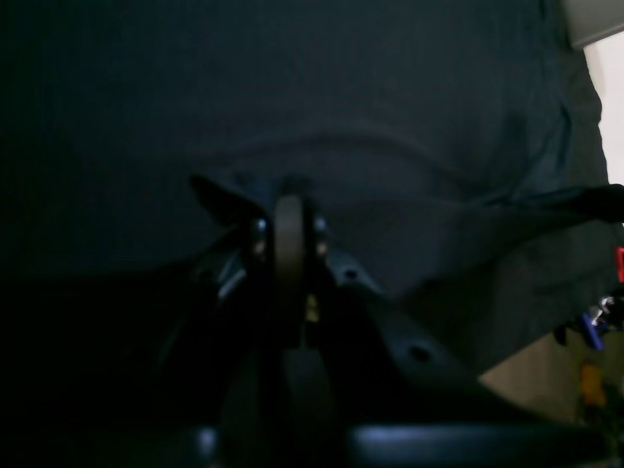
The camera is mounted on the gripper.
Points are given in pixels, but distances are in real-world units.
* **the spot at (41, 204) ↔ the spot at (612, 117) distance:** 842 millimetres
* **camera range to the spot at (240, 38):** 237 millimetres
* **the spot at (612, 117) depth from viewpoint:** 656 millimetres
* **the spot at (420, 57) camera depth:** 349 millimetres
